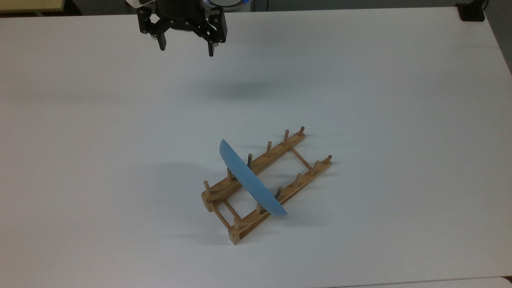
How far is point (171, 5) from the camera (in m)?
0.54
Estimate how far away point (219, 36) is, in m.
0.63
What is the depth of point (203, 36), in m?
0.62
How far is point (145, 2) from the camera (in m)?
0.49
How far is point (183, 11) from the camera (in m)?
0.55
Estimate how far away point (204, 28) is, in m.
0.62
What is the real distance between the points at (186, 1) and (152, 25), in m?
0.13
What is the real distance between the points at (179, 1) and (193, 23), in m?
0.07
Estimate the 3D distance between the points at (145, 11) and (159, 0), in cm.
6.6
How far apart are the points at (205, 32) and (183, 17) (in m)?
0.07
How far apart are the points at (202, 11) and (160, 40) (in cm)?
10.7
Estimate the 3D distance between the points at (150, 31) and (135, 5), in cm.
15.5
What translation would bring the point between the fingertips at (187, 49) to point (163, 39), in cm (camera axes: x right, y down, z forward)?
-4.2, -1.3, -1.6
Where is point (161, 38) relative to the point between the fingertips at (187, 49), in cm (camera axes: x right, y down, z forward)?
-4.2, -1.2, -2.9
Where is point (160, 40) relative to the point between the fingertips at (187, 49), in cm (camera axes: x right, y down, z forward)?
-4.3, -0.8, -3.1
